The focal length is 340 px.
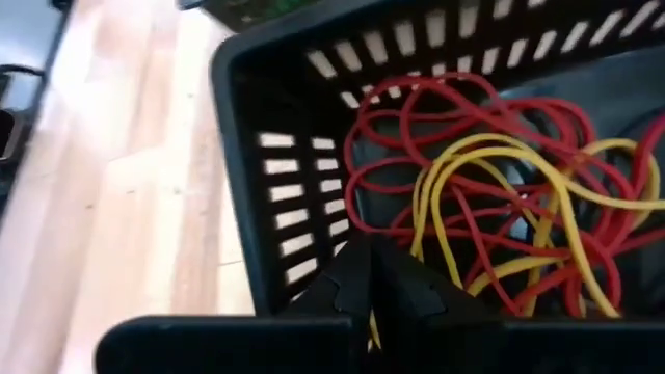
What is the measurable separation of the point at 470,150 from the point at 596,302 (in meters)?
0.06

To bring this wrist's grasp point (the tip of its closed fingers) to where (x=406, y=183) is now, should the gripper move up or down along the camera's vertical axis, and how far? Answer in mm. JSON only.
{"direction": "up", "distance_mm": 20}

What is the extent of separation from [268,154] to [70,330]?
0.539ft

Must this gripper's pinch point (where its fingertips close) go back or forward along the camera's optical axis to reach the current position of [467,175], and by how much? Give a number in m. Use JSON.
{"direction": "forward", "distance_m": 0.019}

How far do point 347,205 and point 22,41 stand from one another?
40.3cm

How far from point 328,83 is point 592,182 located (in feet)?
0.31

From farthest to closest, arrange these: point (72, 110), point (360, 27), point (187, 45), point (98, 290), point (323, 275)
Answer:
point (72, 110)
point (187, 45)
point (98, 290)
point (360, 27)
point (323, 275)

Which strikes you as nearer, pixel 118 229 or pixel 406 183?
pixel 406 183

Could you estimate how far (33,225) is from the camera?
21.9cm

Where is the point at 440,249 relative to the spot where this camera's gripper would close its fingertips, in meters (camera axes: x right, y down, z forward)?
(0.028, 0.004, 0.014)

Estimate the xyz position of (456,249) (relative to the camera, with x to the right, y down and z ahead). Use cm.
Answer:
(4.5, 2.3, 12.4)

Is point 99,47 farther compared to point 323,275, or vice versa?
point 99,47

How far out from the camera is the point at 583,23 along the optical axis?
0.11 metres

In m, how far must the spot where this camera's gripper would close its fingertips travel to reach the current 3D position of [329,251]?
0.02

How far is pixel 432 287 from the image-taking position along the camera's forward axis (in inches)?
2.71

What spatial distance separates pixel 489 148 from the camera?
0.382 feet

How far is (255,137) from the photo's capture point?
3.78 inches

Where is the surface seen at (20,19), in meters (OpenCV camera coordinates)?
(-0.335, -0.180, 0.355)

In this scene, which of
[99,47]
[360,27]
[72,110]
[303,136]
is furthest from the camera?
[99,47]

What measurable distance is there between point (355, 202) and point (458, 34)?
72 millimetres

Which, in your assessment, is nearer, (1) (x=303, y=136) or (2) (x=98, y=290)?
(1) (x=303, y=136)

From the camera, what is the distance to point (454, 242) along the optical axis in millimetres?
125

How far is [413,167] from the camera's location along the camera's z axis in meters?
0.14

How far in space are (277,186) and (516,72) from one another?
0.10 meters

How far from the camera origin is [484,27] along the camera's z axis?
0.10 meters

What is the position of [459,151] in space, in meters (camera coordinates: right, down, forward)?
(0.047, -0.014, 0.124)

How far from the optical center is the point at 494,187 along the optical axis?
0.12m
